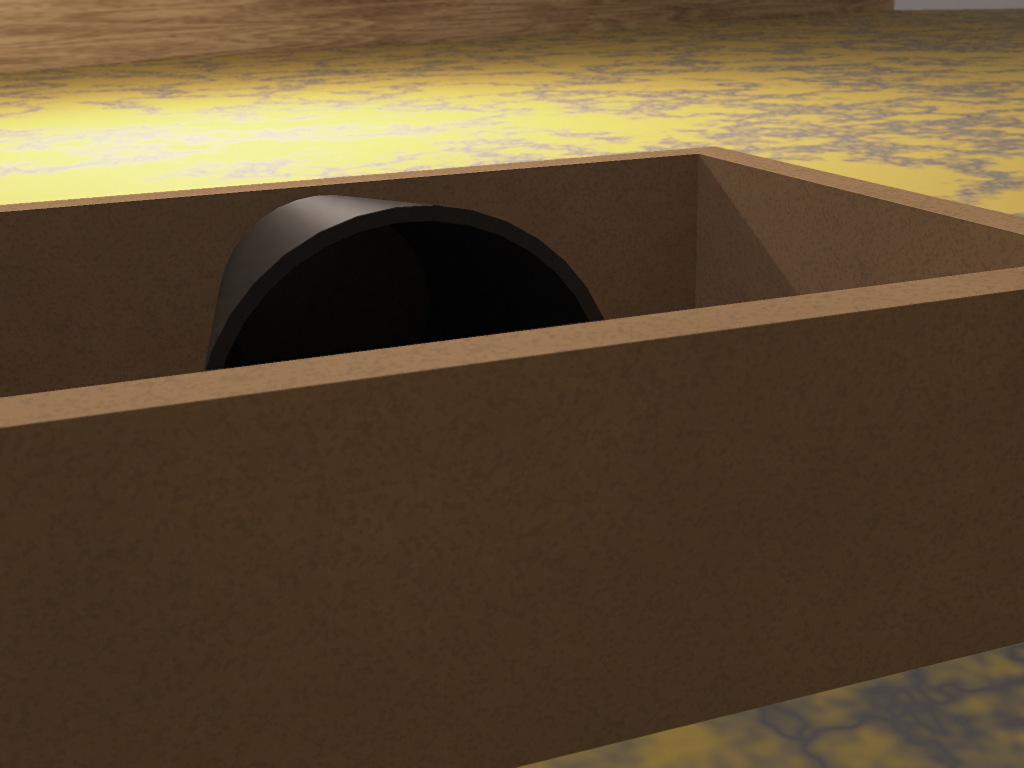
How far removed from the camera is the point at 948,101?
1231 mm

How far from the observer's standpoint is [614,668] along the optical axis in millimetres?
201

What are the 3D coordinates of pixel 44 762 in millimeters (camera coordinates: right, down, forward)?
(-70, 57, 171)

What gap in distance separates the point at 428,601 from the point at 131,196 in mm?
202

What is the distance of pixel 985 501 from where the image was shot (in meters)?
0.22

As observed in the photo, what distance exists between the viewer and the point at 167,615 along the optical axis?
17.1 centimetres

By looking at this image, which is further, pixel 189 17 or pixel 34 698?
pixel 189 17

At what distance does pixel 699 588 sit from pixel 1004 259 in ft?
0.37

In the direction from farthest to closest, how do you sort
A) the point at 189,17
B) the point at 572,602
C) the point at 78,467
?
the point at 189,17 > the point at 572,602 > the point at 78,467

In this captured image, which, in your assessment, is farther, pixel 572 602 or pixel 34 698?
pixel 572 602

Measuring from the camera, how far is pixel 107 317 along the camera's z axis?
336mm

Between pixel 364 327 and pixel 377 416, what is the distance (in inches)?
6.09

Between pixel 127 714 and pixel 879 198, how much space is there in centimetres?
21.8

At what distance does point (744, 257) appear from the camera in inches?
14.26

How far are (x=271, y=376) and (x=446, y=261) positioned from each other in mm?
133

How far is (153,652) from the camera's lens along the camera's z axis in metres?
0.17

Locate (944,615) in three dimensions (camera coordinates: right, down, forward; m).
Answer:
(0.084, 0.045, 0.223)

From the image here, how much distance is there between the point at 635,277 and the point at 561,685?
8.36 inches

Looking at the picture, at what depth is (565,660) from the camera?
197mm

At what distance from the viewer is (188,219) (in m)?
0.34

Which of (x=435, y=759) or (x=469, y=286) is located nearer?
(x=435, y=759)

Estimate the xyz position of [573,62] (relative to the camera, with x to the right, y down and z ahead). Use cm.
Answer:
(11.3, -58.9, 209.3)

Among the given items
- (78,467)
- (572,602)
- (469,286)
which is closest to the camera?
(78,467)
